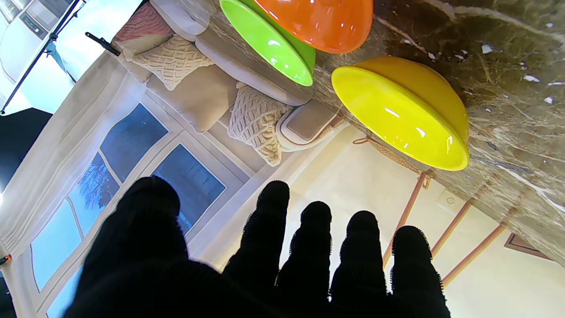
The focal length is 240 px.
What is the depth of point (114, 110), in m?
0.807
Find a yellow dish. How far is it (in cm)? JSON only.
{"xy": [401, 85], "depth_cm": 16.9}
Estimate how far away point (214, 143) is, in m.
0.663
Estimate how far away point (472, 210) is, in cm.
48.2
